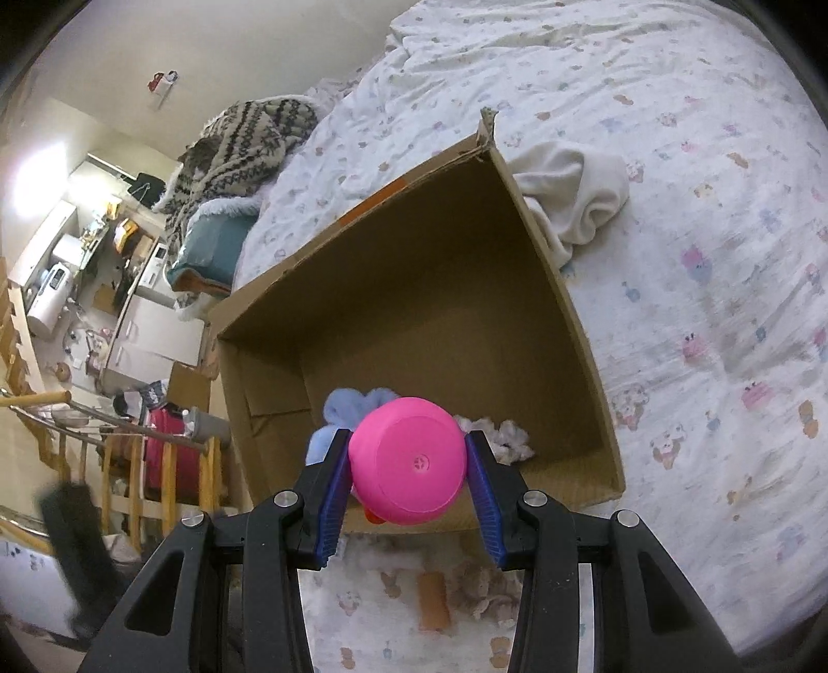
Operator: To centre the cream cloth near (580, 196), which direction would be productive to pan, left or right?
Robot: right
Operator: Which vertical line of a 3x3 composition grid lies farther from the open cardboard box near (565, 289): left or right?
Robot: left
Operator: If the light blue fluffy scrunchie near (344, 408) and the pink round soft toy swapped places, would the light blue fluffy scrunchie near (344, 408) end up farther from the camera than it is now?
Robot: no
